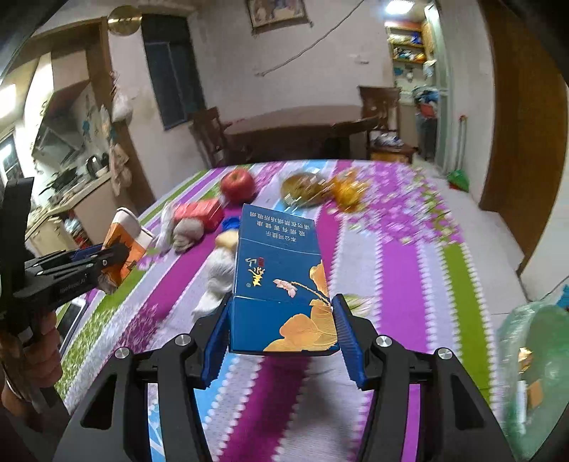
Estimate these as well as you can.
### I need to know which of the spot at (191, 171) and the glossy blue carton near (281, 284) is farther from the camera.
the spot at (191, 171)

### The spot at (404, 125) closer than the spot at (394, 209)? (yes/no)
no

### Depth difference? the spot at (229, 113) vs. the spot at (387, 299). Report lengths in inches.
78.6in

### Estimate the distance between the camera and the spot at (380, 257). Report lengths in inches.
10.8in

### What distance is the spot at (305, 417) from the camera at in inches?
5.6in

